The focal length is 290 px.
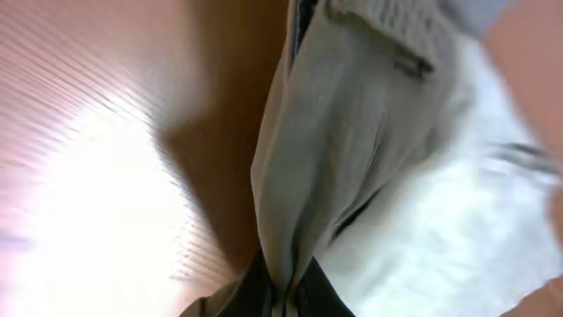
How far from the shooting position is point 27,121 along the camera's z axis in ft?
0.512

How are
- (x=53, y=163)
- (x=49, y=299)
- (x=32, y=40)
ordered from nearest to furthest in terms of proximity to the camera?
1. (x=32, y=40)
2. (x=53, y=163)
3. (x=49, y=299)

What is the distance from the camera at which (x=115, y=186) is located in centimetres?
18.5

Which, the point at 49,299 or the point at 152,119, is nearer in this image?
the point at 152,119

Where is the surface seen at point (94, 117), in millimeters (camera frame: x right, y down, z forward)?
(-110, -24, 166)

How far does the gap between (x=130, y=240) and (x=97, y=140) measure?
0.253ft

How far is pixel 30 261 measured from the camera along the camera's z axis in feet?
0.612

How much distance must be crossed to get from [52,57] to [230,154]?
11.1cm

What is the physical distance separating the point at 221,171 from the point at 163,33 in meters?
0.094

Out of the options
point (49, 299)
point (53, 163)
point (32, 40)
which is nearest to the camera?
point (32, 40)

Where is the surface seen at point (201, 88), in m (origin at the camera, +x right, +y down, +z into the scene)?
(-0.051, -0.044, 0.179)

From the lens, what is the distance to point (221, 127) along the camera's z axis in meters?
0.192

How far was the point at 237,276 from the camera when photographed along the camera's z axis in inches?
9.78

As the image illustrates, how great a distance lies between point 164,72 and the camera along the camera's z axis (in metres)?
0.169

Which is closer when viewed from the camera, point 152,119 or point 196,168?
point 152,119

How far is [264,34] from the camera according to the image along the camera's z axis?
17.8 cm

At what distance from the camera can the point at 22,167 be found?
16.4 centimetres

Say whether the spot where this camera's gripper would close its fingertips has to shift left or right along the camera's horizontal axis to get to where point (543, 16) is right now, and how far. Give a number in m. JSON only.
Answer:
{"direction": "right", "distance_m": 0.222}

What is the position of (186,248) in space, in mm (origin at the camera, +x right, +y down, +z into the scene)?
(-75, 70, 222)

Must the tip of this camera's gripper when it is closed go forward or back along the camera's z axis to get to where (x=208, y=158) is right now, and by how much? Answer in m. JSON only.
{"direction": "forward", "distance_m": 0.103}

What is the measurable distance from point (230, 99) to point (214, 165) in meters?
0.048

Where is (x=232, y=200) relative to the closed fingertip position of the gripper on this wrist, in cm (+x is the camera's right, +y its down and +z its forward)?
(-3.8, -0.2, 12.2)

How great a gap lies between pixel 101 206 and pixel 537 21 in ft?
1.217

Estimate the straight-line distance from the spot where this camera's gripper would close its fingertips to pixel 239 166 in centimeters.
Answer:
12.0

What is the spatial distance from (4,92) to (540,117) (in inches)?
17.12

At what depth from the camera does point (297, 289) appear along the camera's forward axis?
67 mm

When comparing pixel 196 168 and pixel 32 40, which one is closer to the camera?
pixel 32 40
